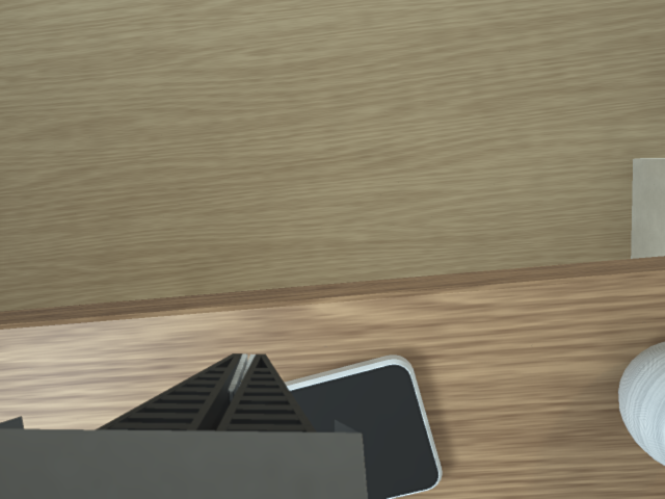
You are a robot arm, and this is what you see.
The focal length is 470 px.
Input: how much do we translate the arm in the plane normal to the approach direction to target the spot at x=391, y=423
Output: right 5.3 cm, down 6.7 cm
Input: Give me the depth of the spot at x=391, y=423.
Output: 23.0 cm
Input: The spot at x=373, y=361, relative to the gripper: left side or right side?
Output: right
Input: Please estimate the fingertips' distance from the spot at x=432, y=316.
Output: 11.2 cm
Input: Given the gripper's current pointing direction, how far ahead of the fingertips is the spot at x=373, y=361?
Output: 7.8 cm
